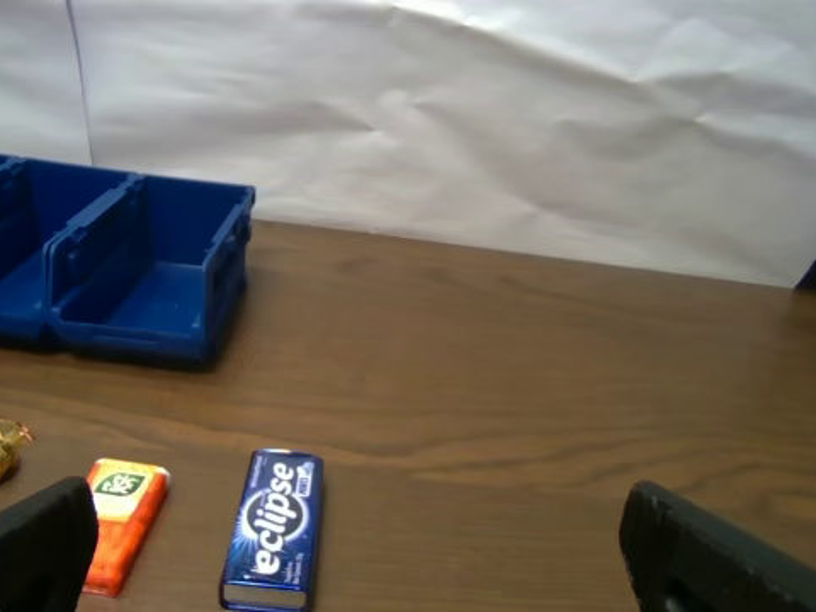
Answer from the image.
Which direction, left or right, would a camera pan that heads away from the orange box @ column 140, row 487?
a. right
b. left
a. right
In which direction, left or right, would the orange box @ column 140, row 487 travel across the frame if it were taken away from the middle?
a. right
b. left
b. left
